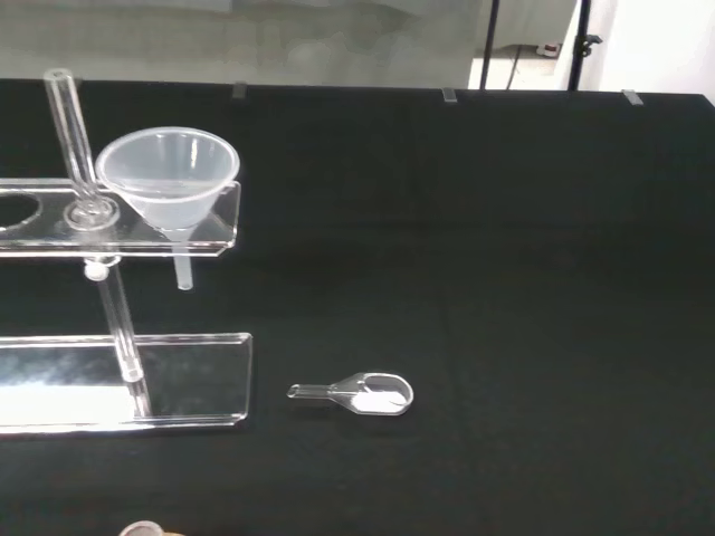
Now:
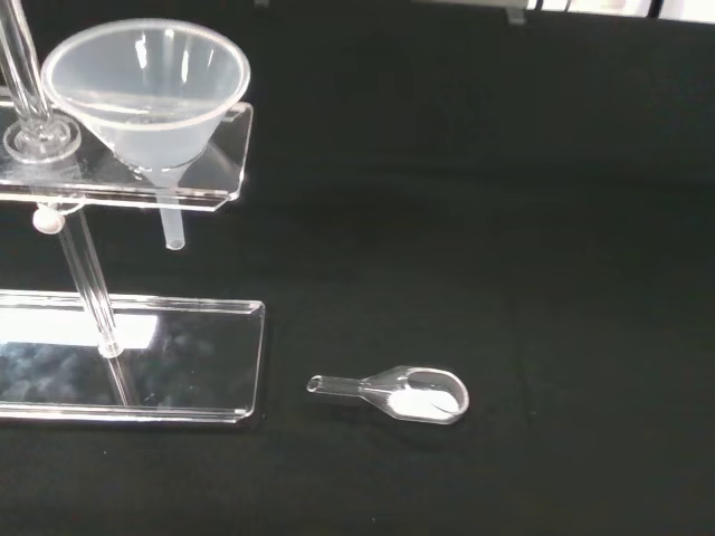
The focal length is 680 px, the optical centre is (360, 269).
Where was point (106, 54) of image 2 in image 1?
[136, 152]
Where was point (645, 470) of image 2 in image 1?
[550, 443]
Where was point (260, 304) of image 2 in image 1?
[249, 335]
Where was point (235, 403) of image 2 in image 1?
[232, 410]
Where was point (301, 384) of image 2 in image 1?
[283, 392]
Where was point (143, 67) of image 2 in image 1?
[164, 160]
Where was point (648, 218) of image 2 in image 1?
[556, 255]
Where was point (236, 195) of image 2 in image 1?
[232, 244]
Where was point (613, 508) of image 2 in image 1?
[526, 471]
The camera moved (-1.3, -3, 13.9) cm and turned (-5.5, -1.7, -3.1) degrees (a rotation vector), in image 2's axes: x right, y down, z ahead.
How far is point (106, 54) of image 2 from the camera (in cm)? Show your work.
In image 1: (136, 152)
Lens distortion: small
Corrected for the turn = (136, 152) rotated by (5.5, 1.7, 3.1) degrees = (162, 73)
Disparity in x = 162 - 106 = 56 px
Pixels from centre = 162 - 360 = -198 px
Depth = (focal length * move right - pixels from centre * move ahead) / disparity = (680 * (-1.3) - (-198) * 13.9) / 56 = (-884 - (-2752.2)) / 56 = 1868.2 / 56 = 33.4 cm
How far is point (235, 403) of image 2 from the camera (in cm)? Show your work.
In image 1: (232, 410)
Lens distortion: small
Corrected for the turn = (232, 410) rotated by (5.5, 1.7, 3.1) degrees = (249, 336)
Disparity in y = 336 - 403 = -67 px
Pixels from centre = 336 - 269 = 67 px
Depth = (focal length * move down - pixels from centre * move ahead) / disparity = (680 * (-3) - 67 * 13.9) / (-67) = (-2040 - 931.3) / (-67) = -2971.3 / (-67) = 44.3 cm
